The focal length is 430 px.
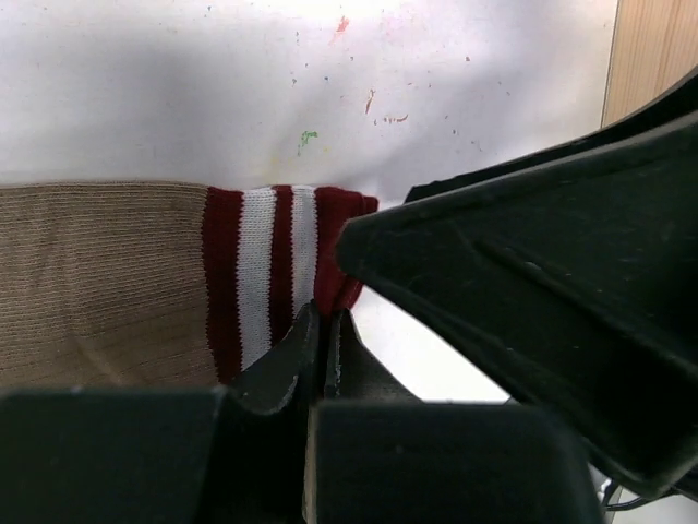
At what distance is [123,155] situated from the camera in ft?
0.36

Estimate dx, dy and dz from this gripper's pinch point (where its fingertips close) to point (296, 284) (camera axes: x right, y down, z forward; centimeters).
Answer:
(-1.2, -1.1, 0.0)

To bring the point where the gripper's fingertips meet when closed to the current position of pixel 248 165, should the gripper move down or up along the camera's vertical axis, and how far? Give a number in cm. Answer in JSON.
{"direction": "up", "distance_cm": 4.9}

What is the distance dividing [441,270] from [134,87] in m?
0.09

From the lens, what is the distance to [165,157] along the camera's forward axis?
0.12 meters

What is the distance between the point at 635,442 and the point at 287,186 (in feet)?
0.38

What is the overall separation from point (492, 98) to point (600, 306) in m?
0.16

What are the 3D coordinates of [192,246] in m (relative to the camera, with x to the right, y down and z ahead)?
(-0.046, -0.006, 0.128)

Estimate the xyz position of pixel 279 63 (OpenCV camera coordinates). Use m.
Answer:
(-0.021, -0.062, 0.132)

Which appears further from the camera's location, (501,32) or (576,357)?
(501,32)

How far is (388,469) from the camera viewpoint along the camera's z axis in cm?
3.1

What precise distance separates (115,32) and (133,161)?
0.100ft

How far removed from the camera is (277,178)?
14.2 centimetres

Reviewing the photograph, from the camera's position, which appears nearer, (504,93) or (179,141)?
(179,141)

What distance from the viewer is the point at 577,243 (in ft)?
0.27

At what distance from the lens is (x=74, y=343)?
113 mm

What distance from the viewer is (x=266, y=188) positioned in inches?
5.48

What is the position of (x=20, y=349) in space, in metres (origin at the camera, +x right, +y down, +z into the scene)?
(-0.082, 0.021, 0.106)

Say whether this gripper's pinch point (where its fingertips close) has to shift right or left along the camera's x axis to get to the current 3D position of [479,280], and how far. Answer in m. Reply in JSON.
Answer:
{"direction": "right", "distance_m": 0.034}

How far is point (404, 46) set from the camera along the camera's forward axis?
0.537ft

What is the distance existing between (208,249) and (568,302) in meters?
0.10

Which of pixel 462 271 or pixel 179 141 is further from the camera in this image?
pixel 179 141

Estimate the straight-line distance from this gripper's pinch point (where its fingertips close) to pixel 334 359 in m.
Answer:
0.05

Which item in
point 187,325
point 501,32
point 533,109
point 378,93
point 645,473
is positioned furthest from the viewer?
point 533,109

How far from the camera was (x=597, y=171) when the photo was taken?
0.08 m

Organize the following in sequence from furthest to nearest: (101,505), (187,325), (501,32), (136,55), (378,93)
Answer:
(501,32), (378,93), (187,325), (136,55), (101,505)
